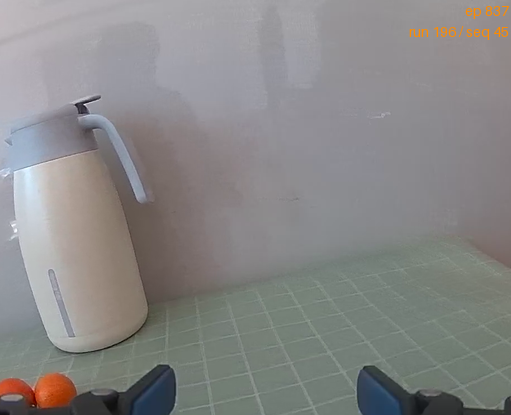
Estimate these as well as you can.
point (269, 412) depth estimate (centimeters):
27.8
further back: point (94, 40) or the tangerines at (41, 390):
point (94, 40)
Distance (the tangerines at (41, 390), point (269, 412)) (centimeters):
19.3
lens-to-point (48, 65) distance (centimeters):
47.4
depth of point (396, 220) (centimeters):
57.6
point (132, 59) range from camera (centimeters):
49.1
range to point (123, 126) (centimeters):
50.1
